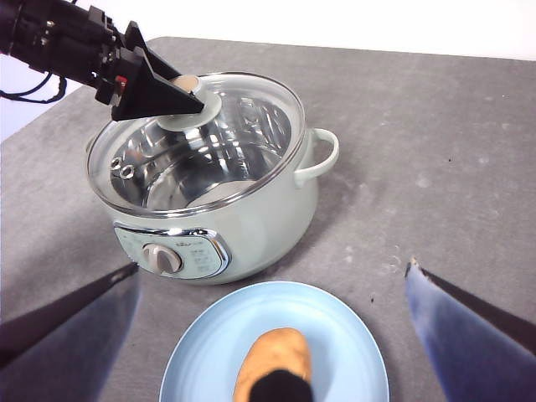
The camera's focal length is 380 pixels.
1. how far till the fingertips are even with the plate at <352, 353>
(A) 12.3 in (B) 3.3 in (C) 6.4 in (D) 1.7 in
C
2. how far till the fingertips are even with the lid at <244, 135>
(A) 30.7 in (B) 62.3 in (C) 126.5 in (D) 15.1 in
D
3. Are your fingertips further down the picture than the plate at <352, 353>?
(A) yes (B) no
B
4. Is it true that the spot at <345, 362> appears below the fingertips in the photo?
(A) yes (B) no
A
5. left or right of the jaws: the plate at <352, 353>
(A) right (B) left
A
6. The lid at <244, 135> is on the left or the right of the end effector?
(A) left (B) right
A
